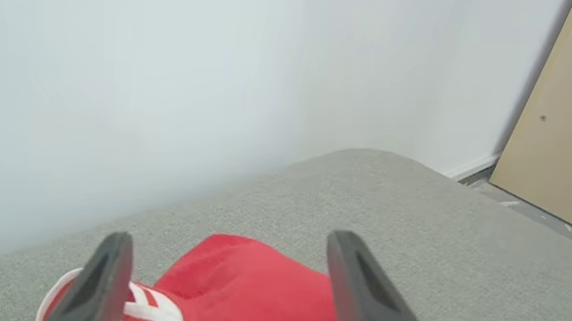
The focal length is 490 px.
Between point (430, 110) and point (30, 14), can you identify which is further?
point (430, 110)

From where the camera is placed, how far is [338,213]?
1.542ft

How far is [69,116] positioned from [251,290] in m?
0.37

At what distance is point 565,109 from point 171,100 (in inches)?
40.03

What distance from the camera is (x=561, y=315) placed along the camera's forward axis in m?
0.41

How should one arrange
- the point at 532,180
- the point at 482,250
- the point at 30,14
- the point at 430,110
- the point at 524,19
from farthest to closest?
the point at 532,180
the point at 524,19
the point at 430,110
the point at 482,250
the point at 30,14

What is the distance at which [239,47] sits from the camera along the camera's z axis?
0.59 metres

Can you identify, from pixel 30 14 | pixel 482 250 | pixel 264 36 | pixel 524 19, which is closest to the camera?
pixel 30 14

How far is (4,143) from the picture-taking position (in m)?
0.42

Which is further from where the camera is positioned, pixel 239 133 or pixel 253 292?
pixel 239 133

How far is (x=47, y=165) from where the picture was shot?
46.4 centimetres

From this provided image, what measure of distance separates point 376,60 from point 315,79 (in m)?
0.14

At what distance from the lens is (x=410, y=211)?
51.7cm

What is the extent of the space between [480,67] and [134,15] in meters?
0.80

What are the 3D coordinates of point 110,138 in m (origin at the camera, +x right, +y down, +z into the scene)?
(-0.187, -0.024, 0.506)

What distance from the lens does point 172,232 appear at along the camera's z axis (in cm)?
37.3

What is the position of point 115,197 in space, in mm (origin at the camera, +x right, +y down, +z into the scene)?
(-195, 41, 538)

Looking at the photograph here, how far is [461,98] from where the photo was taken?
3.534ft

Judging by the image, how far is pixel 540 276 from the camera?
459 millimetres

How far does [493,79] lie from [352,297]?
1.16 m

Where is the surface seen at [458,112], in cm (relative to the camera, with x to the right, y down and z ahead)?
(36.1, -9.6, 110.1)

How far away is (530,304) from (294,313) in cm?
32.0

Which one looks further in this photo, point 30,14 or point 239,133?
point 239,133
